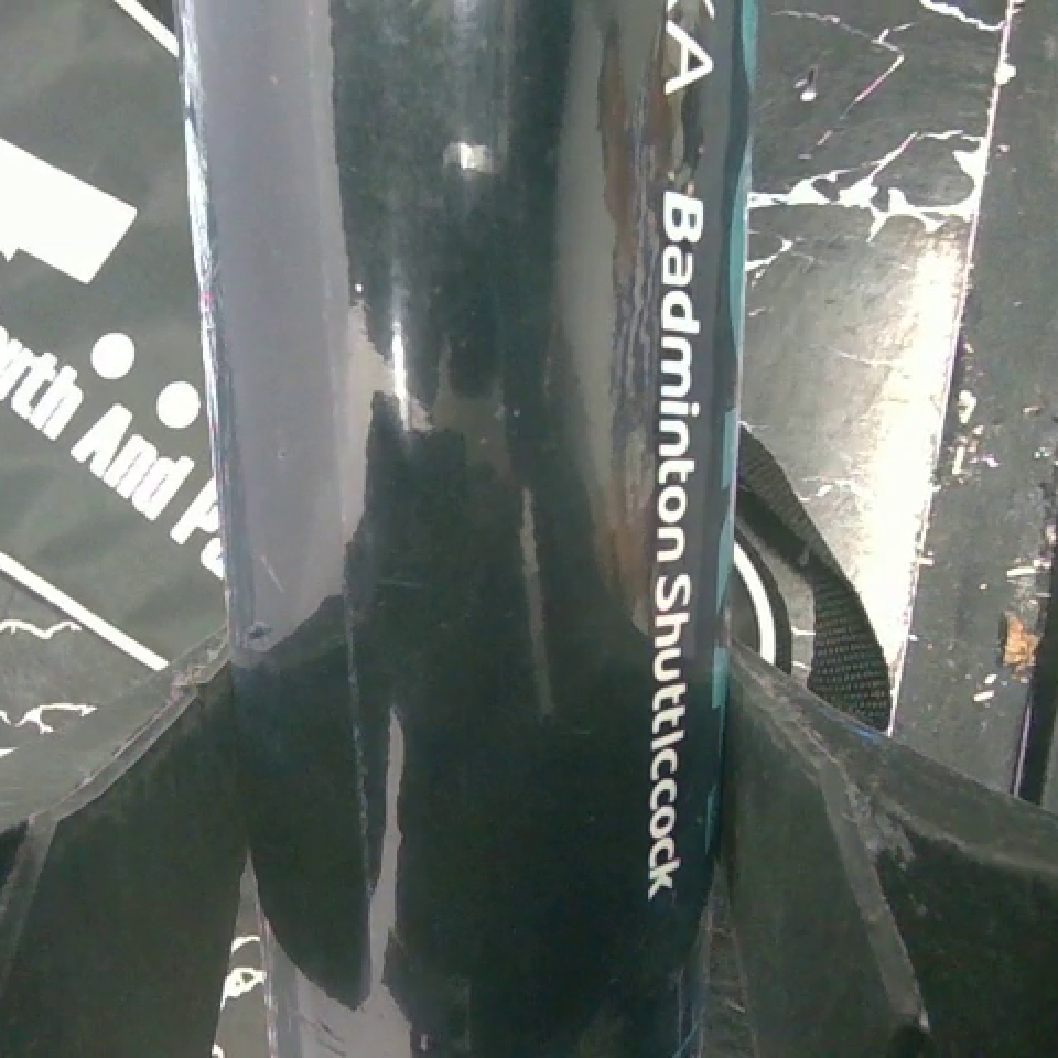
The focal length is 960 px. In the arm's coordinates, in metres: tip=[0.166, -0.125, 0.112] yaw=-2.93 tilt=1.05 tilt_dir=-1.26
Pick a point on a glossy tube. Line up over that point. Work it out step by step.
Glossy tube: pixel (472, 155)
Going straight down, the gripper lands at: (483, 651)
Gap right in the image ≈ 0.012 m
Gap up in the image ≈ 0.041 m
Image right, in the arm's axes = (cos(yaw), sin(yaw)) = (cos(-2.93), sin(-2.93)) = (-0.978, -0.210)
Image up, in the arm's axes = (-sin(yaw), cos(yaw)) = (0.210, -0.978)
Move = gap right × image right + gap up × image up = 0.012 × (-0.978, -0.210) + 0.041 × (0.210, -0.978) = (-0.003, -0.043) m
New position = tip + move = (0.166, -0.125) + (-0.003, -0.043) = (0.163, -0.168) m
Length of the move = √((-0.003)² + (-0.043)²) = 0.043 m
Lined up to begin with (within 0.02 m)? 0.043 ≥ 0.02, so no
